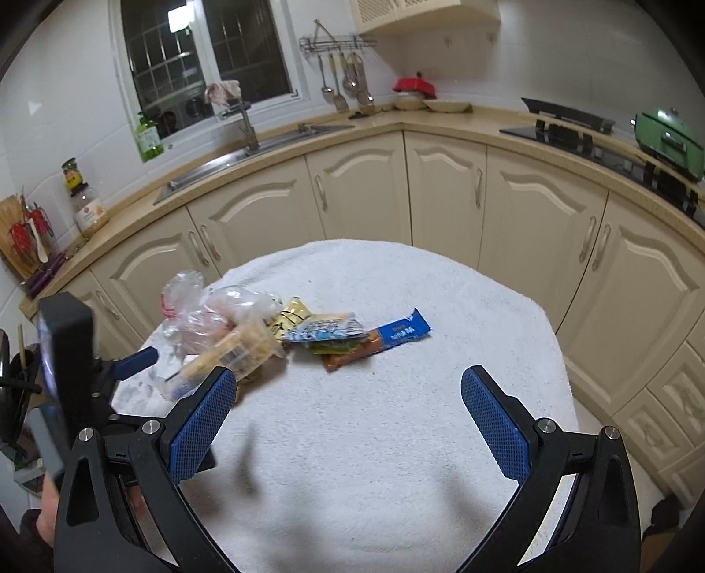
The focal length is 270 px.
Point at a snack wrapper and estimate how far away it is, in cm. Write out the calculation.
Position in the image: (412, 327)
Edges: (326, 369), (424, 320)
Span in pixels = √((424 - 326)² + (369 - 320)²) = 110 px
True span ≈ 11.2 cm
Distance = focal length × true span / span in pixels = 270 × 11.2 / 110 = 27.5 cm
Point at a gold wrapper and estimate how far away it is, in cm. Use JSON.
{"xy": [294, 313], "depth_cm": 30.2}
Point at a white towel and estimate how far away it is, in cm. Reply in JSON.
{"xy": [365, 466], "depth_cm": 18.5}
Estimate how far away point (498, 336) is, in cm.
24.8
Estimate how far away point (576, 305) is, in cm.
60.8
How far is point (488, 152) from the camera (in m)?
0.671
